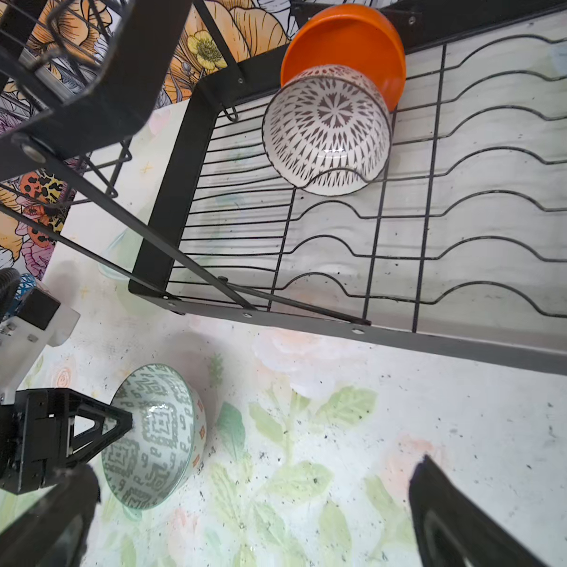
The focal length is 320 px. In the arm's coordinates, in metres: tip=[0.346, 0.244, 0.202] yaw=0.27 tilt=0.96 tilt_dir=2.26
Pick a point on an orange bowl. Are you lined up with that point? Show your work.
Orange bowl: pixel (347, 39)
Spot straight below the gripper: (371, 452)
Gap right in the picture ~ 0.040 m, ignoring height (the point only appears left of the landing spot because of the viewpoint)
Gap up in the picture ~ 0.314 m
Picture right, in the arm's axes = (cos(yaw), sin(yaw)) = (cos(0.27), sin(0.27)) = (0.964, 0.267)
Picture up, in the arm's axes = (-sin(yaw), cos(yaw)) = (-0.267, 0.964)
Move = gap right * picture right + gap up * picture up = 0.040 * (0.964, 0.267) + 0.314 * (-0.267, 0.964) = (-0.045, 0.313) m
Target = tip + move = (0.346, 0.244) + (-0.045, 0.313) = (0.301, 0.557) m
Distance to move = sqrt((-0.045)**2 + 0.313**2) = 0.316 m
Lined up (within 0.02 m)? 0.316 >= 0.02, so no
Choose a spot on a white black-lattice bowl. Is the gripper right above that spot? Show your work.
White black-lattice bowl: pixel (329, 130)
Spot straight below the gripper: (371, 452)
Gap right in the picture ~ 0.007 m, ignoring height (the point only appears left of the landing spot because of the viewpoint)
Gap up in the picture ~ 0.273 m
Picture right, in the arm's axes = (cos(yaw), sin(yaw)) = (cos(0.27), sin(0.27)) = (0.964, 0.267)
Picture up, in the arm's axes = (-sin(yaw), cos(yaw)) = (-0.267, 0.964)
Move = gap right * picture right + gap up * picture up = 0.007 * (0.964, 0.267) + 0.273 * (-0.267, 0.964) = (-0.066, 0.265) m
Target = tip + move = (0.346, 0.244) + (-0.066, 0.265) = (0.280, 0.509) m
Distance to move = sqrt((-0.066)**2 + 0.265**2) = 0.273 m
Lined up (within 0.02 m)? 0.273 >= 0.02, so no
